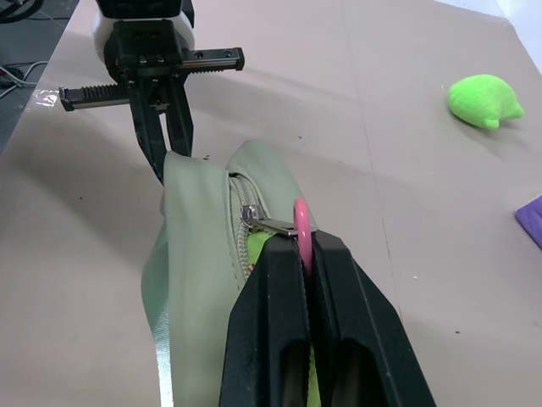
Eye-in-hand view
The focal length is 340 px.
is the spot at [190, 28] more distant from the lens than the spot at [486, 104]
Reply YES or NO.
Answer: NO
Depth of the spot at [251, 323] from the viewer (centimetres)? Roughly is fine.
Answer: 6 cm
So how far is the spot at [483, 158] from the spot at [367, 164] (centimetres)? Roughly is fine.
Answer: 19 cm
